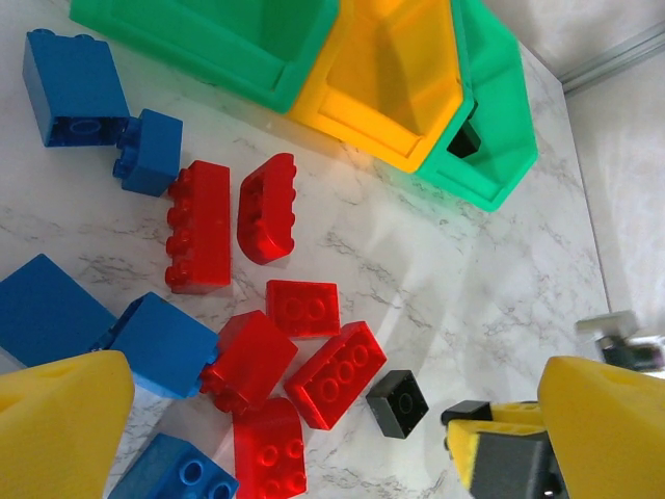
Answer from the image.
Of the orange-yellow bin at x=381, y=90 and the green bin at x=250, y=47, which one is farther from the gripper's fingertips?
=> The orange-yellow bin
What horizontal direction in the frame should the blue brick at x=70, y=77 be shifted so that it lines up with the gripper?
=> Right
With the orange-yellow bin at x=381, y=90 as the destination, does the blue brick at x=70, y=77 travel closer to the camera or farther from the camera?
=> Farther
